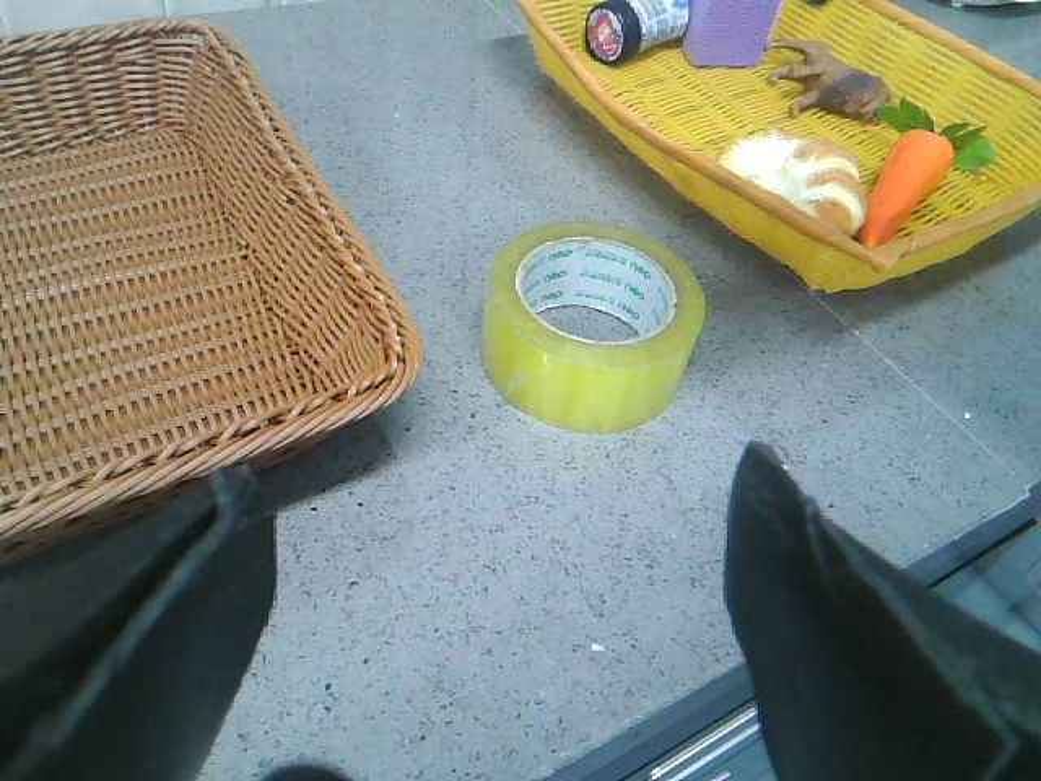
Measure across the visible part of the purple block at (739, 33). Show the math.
Actual size ≈ 6.7 cm
Opposite edges: (687, 33), (770, 33)
Size in the image = 770 - 687 = 83 px
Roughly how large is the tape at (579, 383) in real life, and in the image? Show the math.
Actual size ≈ 10.1 cm
Opposite edges: (489, 293), (688, 359)
Size in the image = sqrt((688 - 489)^2 + (359 - 293)^2) = 210 px
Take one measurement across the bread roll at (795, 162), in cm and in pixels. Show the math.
Actual size ≈ 8.1 cm
Opposite edges: (749, 138), (865, 201)
Size in the image = sqrt((865 - 749)^2 + (201 - 138)^2) = 132 px
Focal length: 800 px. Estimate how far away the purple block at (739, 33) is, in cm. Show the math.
Depth = focal length * actual size / size in the image = 800 * 6.7 / 83 = 64.6 cm
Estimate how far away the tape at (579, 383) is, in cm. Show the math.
Depth = focal length * actual size / size in the image = 800 * 10.1 / 210 = 38.5 cm
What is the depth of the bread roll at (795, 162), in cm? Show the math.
Depth = focal length * actual size / size in the image = 800 * 8.1 / 132 = 49.1 cm
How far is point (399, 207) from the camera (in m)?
0.51
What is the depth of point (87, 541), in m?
0.33
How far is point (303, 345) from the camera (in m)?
0.39
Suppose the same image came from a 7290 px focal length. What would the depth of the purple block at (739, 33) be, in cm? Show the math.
Depth = focal length * actual size / size in the image = 7290 * 6.7 / 83 = 588.5 cm
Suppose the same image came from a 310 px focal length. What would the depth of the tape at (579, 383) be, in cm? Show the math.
Depth = focal length * actual size / size in the image = 310 * 10.1 / 210 = 14.9 cm
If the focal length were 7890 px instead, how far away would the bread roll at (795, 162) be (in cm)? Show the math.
Depth = focal length * actual size / size in the image = 7890 * 8.1 / 132 = 484.2 cm
